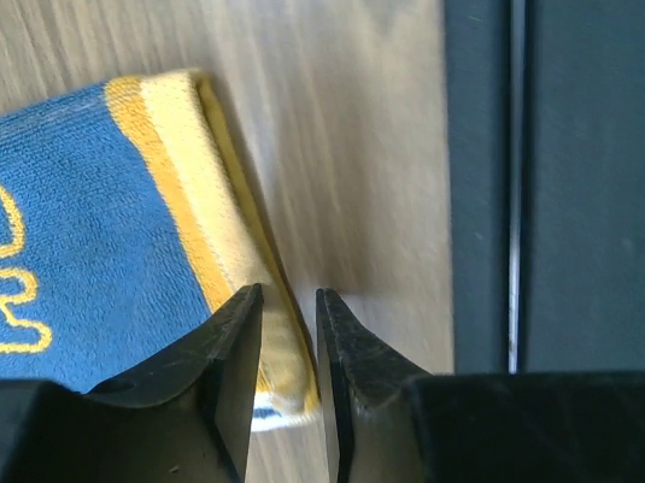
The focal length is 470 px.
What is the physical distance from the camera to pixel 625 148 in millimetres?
136

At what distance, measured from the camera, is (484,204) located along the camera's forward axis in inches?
5.81

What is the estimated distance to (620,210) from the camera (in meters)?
0.14

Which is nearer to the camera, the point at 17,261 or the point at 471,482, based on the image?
the point at 471,482

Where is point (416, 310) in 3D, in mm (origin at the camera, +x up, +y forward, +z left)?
(-24, 163, -32)

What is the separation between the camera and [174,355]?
89 mm

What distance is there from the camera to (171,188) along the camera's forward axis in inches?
5.85

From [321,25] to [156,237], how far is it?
0.278 ft

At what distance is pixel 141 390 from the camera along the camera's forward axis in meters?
0.07

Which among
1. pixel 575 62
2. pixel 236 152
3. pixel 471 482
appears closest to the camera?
pixel 471 482

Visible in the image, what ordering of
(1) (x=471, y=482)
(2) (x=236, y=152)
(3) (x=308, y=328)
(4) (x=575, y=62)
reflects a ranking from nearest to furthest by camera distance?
(1) (x=471, y=482) < (4) (x=575, y=62) < (2) (x=236, y=152) < (3) (x=308, y=328)

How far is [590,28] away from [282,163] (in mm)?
92

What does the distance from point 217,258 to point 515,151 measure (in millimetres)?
98

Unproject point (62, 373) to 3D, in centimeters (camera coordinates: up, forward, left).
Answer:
(-5.3, 18.4, 10.5)

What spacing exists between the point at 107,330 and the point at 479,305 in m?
0.13

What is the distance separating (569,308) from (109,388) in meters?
0.14

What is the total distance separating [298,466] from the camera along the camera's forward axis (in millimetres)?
195

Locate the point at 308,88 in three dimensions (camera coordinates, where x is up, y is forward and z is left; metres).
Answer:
(0.046, 0.141, 0.004)

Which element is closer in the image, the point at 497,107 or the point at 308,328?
the point at 497,107

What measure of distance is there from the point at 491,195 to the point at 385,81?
0.156 ft

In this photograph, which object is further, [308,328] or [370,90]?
[308,328]

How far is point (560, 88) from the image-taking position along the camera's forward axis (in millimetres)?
133

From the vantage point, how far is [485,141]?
0.14 m
